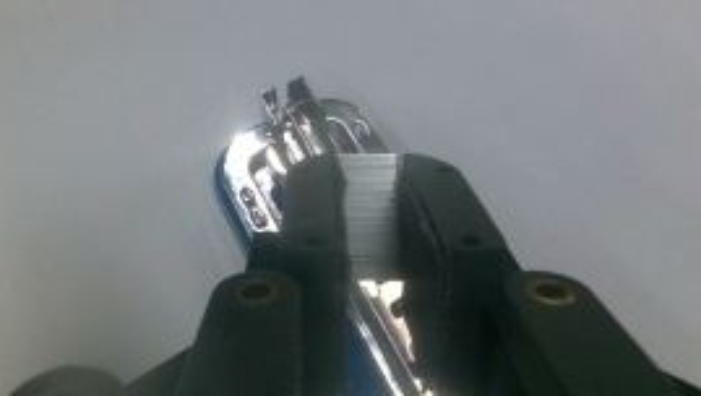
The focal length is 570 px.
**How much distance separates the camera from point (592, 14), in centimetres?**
About 23.3 centimetres.

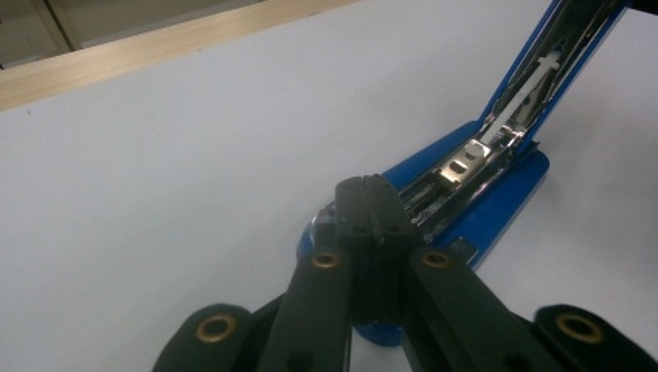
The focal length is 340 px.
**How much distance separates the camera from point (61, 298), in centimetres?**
About 12.2 centimetres.

